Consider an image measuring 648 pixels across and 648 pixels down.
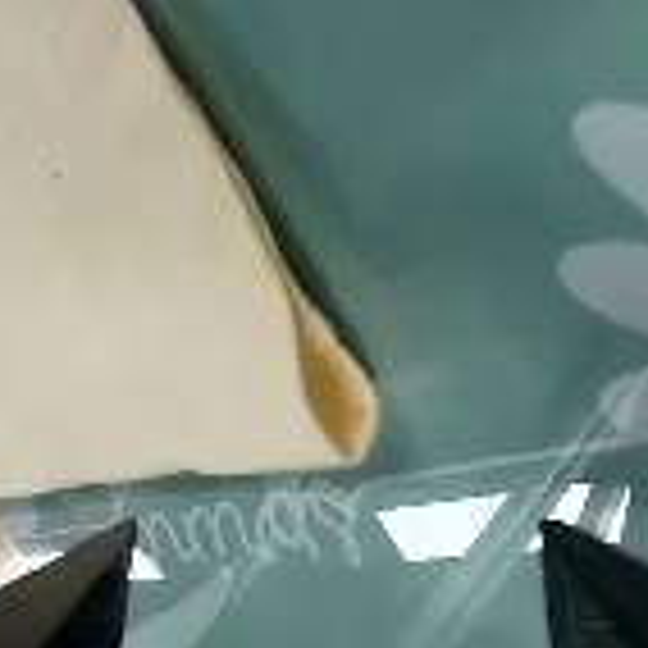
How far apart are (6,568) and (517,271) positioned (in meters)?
0.250

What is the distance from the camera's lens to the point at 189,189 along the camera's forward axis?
0.596 feet

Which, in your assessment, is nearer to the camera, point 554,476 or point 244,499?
point 554,476

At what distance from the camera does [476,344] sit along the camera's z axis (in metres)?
0.161

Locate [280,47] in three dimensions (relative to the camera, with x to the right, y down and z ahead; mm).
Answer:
(-6, -40, 153)

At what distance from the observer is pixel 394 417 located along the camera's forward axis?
18.2cm

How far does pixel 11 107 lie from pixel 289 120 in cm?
6.8

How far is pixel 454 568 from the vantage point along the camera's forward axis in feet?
0.643

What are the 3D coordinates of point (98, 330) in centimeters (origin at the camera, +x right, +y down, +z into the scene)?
(-4.9, 0.1, 22.5)

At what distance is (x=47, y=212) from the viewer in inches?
8.36

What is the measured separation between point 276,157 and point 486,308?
0.134 ft

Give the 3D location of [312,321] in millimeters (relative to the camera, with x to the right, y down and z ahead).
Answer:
(-2, 0, 178)

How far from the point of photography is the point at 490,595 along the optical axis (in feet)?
0.635

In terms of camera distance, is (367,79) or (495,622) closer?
(367,79)

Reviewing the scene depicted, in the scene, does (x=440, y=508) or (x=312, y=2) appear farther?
(x=440, y=508)

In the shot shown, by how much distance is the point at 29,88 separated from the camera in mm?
193

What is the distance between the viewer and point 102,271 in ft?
0.695

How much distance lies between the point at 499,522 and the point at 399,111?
0.076 meters

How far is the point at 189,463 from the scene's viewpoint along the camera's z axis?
0.231 metres

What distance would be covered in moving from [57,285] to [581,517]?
0.398 feet

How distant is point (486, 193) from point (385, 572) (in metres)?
0.095
